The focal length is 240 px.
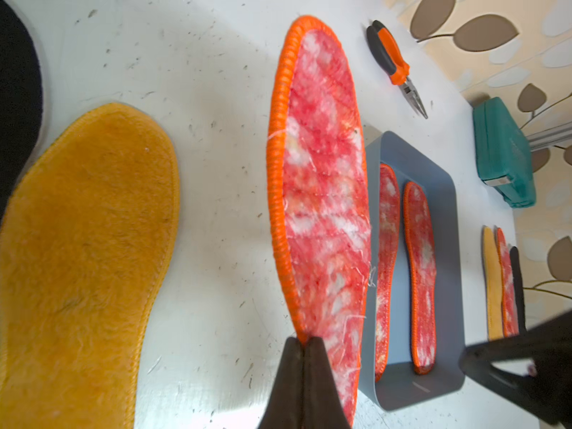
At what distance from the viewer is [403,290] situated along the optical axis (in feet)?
0.99

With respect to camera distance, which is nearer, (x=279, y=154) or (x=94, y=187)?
(x=279, y=154)

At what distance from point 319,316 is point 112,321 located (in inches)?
4.90

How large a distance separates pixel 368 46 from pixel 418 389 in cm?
42.7

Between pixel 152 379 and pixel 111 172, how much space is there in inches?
4.93

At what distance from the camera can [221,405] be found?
0.18 meters

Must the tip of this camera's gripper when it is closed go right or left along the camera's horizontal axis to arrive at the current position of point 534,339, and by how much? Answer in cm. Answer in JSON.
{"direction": "right", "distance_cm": 15.7}

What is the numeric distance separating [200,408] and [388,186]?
0.929 ft

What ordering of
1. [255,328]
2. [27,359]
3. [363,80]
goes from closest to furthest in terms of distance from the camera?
[27,359]
[255,328]
[363,80]

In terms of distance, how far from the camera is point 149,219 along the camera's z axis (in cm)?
16.5

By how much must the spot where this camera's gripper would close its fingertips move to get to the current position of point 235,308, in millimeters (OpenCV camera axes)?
(-47, 18, 96)

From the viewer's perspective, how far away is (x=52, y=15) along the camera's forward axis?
0.16m

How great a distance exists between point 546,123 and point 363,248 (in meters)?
0.86

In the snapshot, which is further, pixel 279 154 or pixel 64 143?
pixel 64 143

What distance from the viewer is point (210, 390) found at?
174 mm

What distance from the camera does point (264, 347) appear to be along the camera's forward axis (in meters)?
0.20

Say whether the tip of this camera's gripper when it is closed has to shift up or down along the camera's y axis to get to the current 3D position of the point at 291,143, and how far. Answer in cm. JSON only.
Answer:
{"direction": "up", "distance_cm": 7.8}

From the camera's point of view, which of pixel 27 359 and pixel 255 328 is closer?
pixel 27 359

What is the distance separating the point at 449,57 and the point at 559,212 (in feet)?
1.69

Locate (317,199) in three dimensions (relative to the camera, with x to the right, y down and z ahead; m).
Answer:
(0.015, -0.007, 0.113)

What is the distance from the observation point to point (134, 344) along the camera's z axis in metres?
0.15

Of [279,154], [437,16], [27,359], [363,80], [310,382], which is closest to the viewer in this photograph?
[310,382]

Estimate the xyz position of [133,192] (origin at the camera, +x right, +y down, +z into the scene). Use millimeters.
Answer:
(-98, -13, 163)

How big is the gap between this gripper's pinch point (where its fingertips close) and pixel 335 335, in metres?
0.03

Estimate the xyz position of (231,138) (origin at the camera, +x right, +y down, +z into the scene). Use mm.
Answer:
(-46, -61, 209)

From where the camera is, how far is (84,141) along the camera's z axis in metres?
0.15

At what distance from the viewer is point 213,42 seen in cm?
21.5
